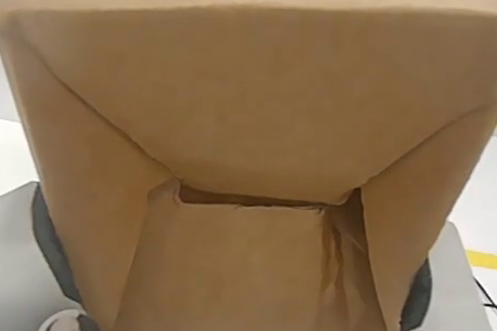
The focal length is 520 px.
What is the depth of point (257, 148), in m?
0.086
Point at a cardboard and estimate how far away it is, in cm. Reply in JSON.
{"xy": [260, 97], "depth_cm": 8.0}
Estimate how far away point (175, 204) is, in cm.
9.7
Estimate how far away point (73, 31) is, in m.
0.071
